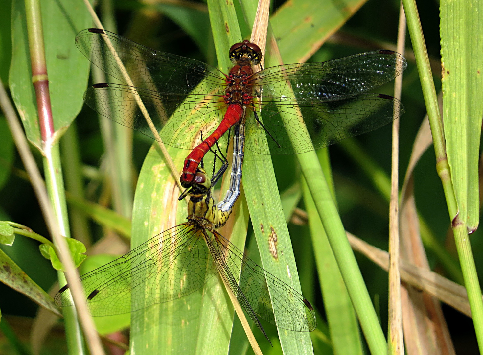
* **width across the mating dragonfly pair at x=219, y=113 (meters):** 0.057
